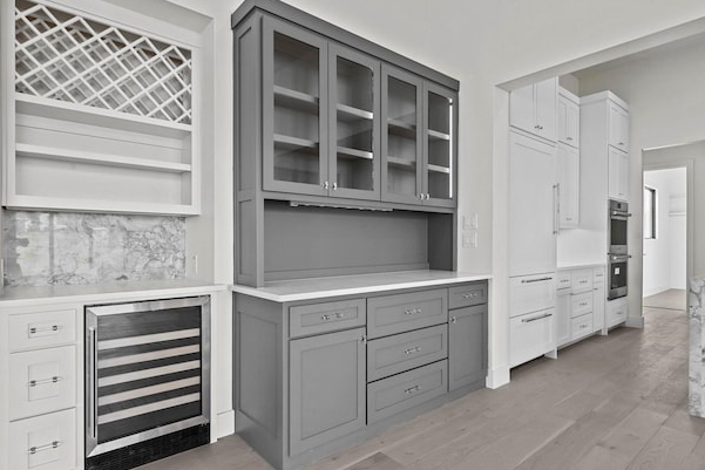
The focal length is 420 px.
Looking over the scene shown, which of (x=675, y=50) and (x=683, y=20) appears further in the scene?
(x=675, y=50)

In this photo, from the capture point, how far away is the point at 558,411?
8.70 ft

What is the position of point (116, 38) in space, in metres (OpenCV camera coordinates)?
(-1.32, -1.10, 2.35)

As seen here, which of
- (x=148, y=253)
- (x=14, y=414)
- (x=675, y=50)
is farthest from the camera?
(x=675, y=50)

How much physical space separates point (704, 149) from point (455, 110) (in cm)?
398

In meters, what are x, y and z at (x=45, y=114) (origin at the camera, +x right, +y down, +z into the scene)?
(-1.59, -0.63, 2.18)

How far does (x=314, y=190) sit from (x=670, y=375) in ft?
10.6

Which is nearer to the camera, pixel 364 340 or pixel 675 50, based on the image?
pixel 364 340

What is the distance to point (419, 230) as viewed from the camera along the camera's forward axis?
11.5 feet

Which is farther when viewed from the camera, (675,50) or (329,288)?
(675,50)

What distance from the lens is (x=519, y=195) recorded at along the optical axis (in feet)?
10.9

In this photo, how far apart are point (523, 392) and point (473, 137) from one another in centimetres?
195

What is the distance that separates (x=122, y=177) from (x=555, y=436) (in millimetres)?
2908

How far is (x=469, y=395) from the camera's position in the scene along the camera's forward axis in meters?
2.96

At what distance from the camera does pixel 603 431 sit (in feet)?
7.78

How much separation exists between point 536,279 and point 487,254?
2.33 feet

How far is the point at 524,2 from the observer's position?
282 centimetres

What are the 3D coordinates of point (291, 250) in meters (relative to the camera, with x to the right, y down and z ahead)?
(-0.40, 0.10, 2.71)

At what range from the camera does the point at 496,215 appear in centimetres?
310

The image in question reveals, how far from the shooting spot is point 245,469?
6.69ft

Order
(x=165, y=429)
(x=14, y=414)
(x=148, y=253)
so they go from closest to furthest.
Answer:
(x=14, y=414) → (x=165, y=429) → (x=148, y=253)

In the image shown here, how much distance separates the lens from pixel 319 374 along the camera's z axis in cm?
212

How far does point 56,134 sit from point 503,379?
3338 mm
